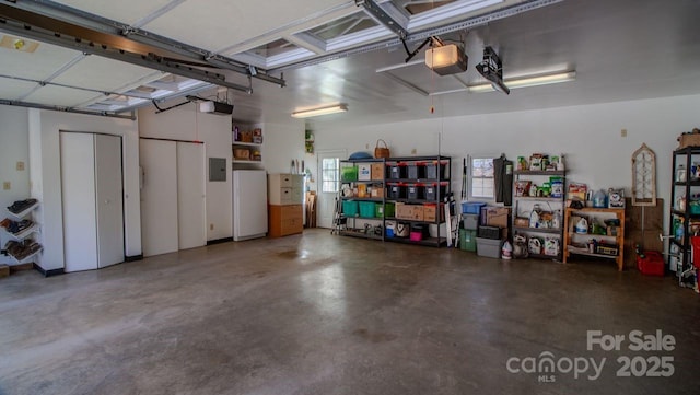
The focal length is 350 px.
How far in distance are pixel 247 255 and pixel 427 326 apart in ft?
12.8

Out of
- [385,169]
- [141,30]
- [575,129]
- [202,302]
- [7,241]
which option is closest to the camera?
[141,30]

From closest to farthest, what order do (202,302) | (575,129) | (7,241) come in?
(202,302), (7,241), (575,129)

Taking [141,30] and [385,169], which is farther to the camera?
[385,169]

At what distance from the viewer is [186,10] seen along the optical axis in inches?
79.2

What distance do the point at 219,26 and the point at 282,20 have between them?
433 millimetres

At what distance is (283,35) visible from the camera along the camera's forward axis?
2375mm

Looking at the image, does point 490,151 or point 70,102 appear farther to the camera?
point 490,151

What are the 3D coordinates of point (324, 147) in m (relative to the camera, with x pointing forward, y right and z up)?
(9.49, -0.70, 1.37)

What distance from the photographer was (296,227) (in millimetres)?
8523

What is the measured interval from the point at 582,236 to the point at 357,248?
405cm

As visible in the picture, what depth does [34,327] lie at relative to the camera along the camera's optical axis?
3377mm

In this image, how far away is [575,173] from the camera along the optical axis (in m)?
6.23

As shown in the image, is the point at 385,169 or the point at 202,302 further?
the point at 385,169

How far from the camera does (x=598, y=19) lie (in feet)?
9.35

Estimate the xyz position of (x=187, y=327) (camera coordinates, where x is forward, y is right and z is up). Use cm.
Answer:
(338, -157, -126)

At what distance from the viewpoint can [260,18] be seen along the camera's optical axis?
6.96ft

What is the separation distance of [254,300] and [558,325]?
3.23 meters

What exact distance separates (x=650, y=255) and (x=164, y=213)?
8086 mm

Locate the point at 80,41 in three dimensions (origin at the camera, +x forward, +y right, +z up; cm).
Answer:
(254, -196, 114)

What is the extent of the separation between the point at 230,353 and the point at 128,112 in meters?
4.61

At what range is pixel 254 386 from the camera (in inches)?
96.5

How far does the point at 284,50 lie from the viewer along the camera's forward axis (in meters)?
3.06
